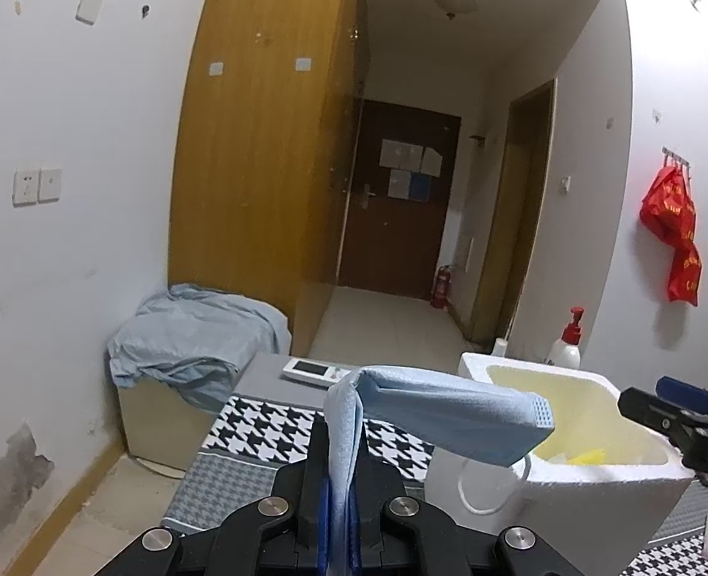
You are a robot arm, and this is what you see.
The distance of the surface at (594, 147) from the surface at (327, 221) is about 158.8 cm.
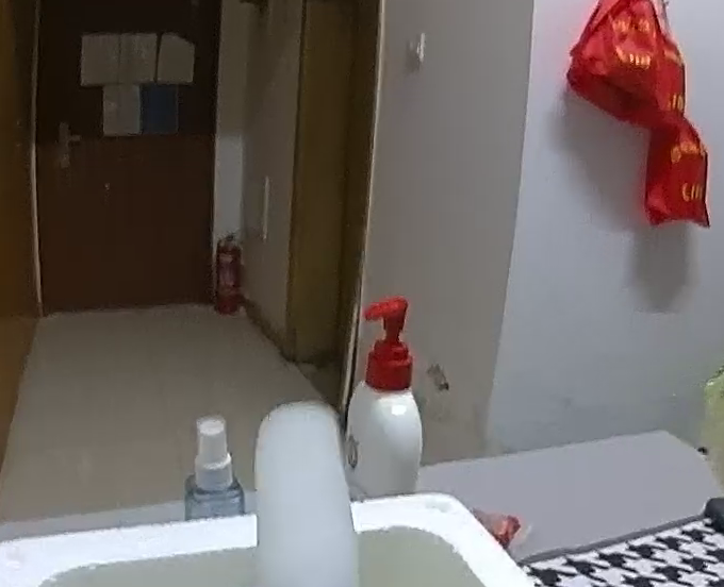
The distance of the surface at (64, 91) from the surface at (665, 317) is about 319.8 cm.
